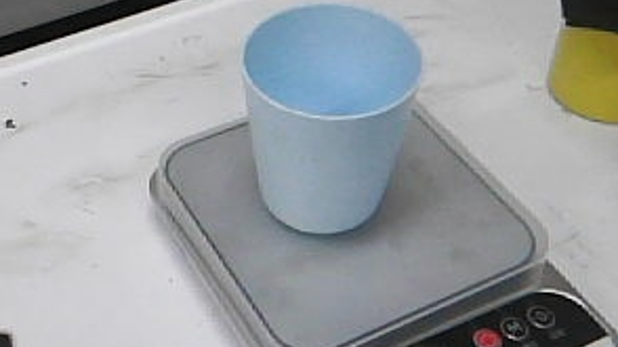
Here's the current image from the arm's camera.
Q: how long the cup is? A rough figure will do. Tell me briefly.
A: The actual length of the cup is close to 10 cm.
Q: Determine the physical width of the cup. A rough figure will do. Tell me briefly.
A: The real-world width of the cup is close to 6 cm.
